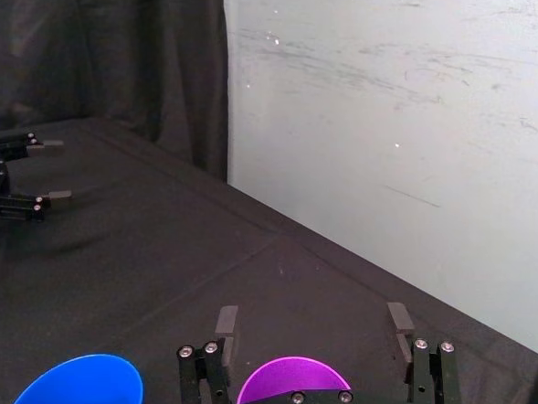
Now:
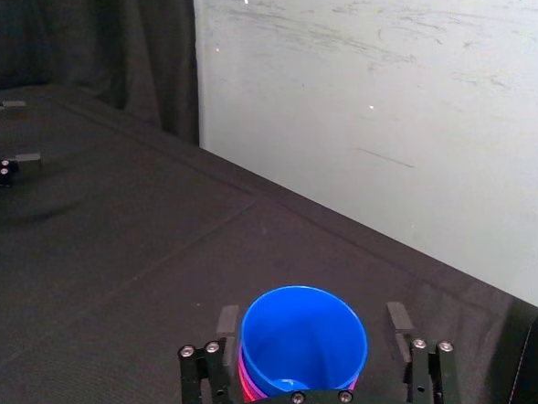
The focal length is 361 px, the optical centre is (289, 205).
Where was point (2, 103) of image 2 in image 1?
[42, 142]
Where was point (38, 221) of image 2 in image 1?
[66, 253]
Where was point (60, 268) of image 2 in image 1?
[81, 301]
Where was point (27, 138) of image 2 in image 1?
[65, 170]
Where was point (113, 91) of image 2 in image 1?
[148, 124]
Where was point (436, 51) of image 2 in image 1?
[463, 93]
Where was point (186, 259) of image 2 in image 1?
[201, 298]
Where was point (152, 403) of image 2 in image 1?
out of view
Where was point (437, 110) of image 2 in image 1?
[465, 150]
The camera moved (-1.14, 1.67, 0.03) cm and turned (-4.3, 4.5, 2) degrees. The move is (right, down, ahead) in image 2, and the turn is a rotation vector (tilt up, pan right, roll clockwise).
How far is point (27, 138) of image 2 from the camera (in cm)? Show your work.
In image 1: (65, 170)
Lens distortion: small
With the camera's turn undone = (65, 170) rotated by (4.3, -4.5, -2) degrees = (19, 149)
Shift in y = 149 - 138 = 11 px
Pixels from centre = 149 - 205 = -56 px
Depth = (focal length * move down - pixels from centre * move ahead) / shift = (361 * 1.67 - (-56) * 0.03) / 11 = (602.87 - (-1.68)) / 11 = 604.55 / 11 = 55.0 cm
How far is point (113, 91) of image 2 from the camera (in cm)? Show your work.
In image 1: (148, 124)
Lens distortion: small
With the camera's turn undone = (148, 124) rotated by (4.3, -4.5, -2) degrees = (108, 97)
Shift in y = 97 - 91 = 6 px, too small to triangulate
Estimated depth: about 82.2 cm
